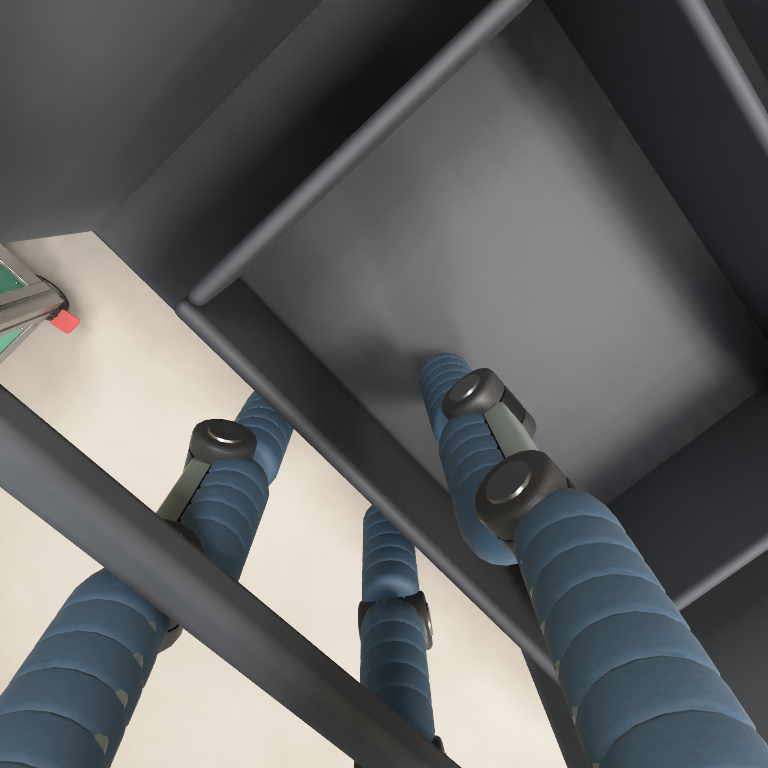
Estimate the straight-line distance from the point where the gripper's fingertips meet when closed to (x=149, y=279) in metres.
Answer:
0.08

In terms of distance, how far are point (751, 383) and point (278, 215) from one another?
0.510 feet

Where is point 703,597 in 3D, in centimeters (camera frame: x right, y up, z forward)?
(10.2, -6.8, 18.3)

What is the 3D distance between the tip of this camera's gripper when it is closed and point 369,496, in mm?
35

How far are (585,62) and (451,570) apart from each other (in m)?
0.13

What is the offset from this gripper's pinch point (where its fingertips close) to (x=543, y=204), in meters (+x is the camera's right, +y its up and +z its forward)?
(0.049, 0.071, -0.007)

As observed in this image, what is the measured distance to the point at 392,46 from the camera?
0.15 metres

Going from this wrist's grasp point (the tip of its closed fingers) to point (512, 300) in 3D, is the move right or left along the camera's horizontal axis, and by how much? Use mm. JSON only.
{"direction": "right", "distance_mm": 42}

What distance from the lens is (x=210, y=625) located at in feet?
0.28

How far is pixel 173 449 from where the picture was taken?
3.364 ft

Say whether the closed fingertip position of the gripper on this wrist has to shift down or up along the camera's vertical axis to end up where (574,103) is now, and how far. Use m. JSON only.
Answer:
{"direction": "up", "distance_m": 0.095}

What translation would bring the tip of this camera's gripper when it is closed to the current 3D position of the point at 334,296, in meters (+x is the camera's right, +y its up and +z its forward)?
(-0.009, 0.046, -0.003)

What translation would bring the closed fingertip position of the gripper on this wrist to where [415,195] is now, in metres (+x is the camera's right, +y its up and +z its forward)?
(0.013, 0.072, -0.010)

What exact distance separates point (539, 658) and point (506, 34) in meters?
0.16

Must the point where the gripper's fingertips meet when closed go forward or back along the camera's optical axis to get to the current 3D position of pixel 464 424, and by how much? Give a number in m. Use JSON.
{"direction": "back", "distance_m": 0.045}

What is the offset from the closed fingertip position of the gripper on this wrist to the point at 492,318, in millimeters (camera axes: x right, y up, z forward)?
(36, 40, 2)

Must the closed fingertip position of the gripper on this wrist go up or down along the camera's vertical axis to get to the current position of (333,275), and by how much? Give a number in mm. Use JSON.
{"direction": "up", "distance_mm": 51}

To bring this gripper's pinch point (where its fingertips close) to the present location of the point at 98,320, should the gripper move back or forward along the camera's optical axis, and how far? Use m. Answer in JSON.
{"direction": "forward", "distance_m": 0.780}

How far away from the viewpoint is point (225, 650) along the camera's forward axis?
87mm

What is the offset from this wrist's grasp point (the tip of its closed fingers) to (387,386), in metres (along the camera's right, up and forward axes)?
(0.006, 0.020, 0.006)
